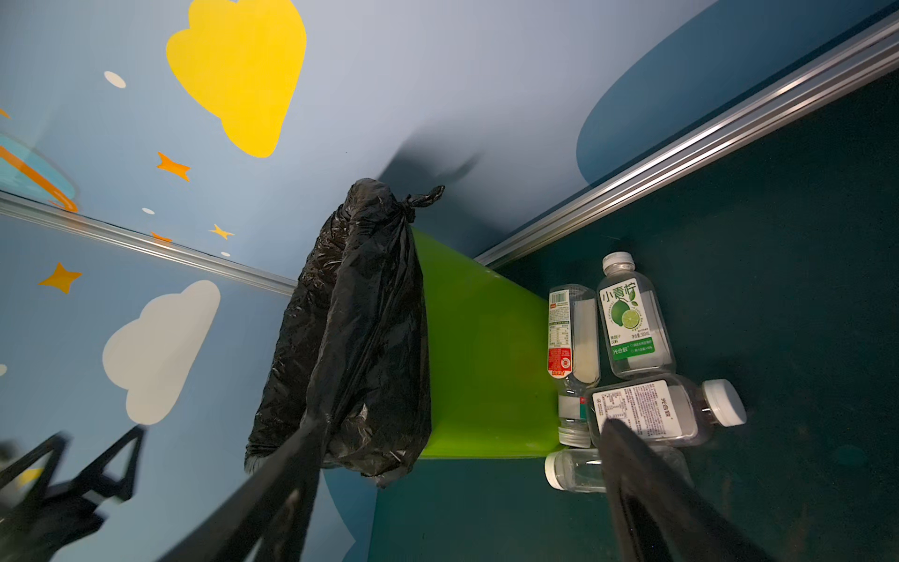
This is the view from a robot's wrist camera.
Someone sharing the camera's viewpoint is told to glance toward the green-print bottle at column 638, row 346. With 12 o'clock straight ahead, should they glance nearer 3 o'clock or 9 o'clock? 3 o'clock
Suppose a camera move to centre the green-print bottle at column 638, row 346 is too large. Which side of centre will the green-print bottle at column 638, row 346 end up on, left or right? left
